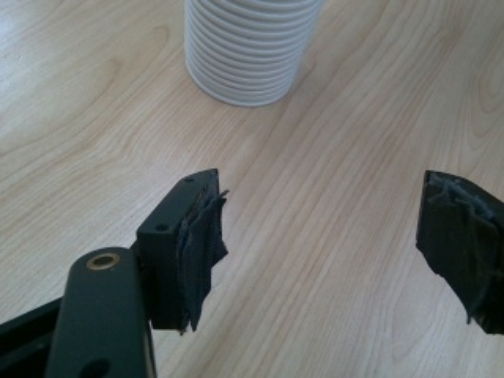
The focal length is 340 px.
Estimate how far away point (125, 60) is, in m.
0.208
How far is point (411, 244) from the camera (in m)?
0.200
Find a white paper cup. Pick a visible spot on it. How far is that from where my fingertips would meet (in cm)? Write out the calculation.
Where the fingertips would meet: pixel (317, 195), depth ≈ 11.2 cm
White paper cup: pixel (248, 35), depth ≈ 16.6 cm
Forward = object depth - fingertip depth = 16.6 - 11.2 = 5.4 cm
Right of the fingertips ≈ -2.9 cm
Down from the fingertips ≈ -7.7 cm
Total distance = sqrt(forward^2 + right^2 + down^2) = sqrt(5.4^2 + (-2.9)^2 + (-7.7)^2) = 9.8 cm
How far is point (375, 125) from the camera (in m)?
0.233
